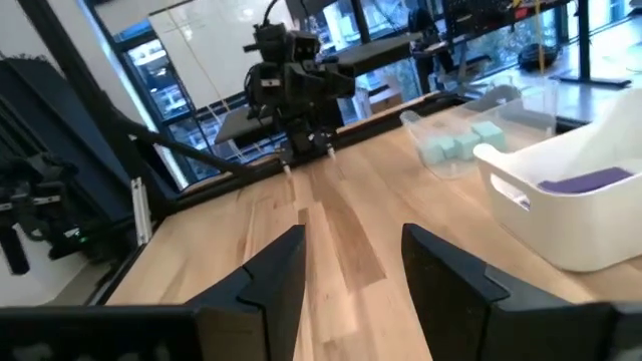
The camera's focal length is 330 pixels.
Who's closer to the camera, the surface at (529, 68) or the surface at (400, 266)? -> That would be the surface at (400, 266).
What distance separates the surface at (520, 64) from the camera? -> I'd estimate 3.36 meters.
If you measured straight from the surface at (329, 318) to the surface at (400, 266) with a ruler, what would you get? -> Around 0.09 meters, point to point.
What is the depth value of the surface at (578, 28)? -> Roughly 2.73 meters from the viewpoint.
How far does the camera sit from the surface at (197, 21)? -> It's about 2.90 meters away.
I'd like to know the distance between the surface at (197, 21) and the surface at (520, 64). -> It comes to 3.23 meters.
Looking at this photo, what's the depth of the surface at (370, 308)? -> Looks like 0.31 meters.
